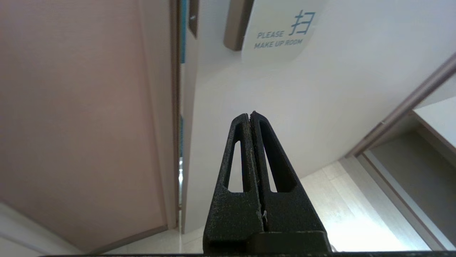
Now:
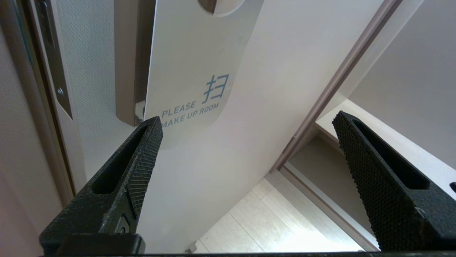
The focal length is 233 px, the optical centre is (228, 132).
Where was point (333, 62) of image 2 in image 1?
out of view
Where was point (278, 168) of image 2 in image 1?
[356, 155]
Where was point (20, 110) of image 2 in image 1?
[166, 30]
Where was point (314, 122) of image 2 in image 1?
[411, 111]
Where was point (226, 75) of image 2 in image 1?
[313, 13]
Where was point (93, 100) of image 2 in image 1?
[211, 26]
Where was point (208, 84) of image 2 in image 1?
[296, 17]
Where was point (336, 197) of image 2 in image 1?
[420, 201]
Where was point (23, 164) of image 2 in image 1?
[158, 74]
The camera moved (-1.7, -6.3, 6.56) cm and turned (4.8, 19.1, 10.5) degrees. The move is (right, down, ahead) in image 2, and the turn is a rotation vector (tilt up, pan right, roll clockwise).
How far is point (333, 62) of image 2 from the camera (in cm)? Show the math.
Same point in image 1: out of view, so can't triangulate
Depth ~ 77.9 cm
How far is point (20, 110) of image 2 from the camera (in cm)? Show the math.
Same point in image 1: (166, 30)
Lens distortion: small
With the camera's turn undone = (166, 30) rotated by (-4.8, -19.1, -10.5) degrees = (55, 59)
Parallax in y = 59 - 110 = -51 px
Pixels from centre = 59 - 132 = -73 px
Depth = (focal length * move down - pixels from centre * move ahead) / parallax = (233 * (-6.3) - (-73) * 6.56) / (-51) = (-1467.9 - (-478.88)) / (-51) = -989.02 / (-51) = 19.4 cm
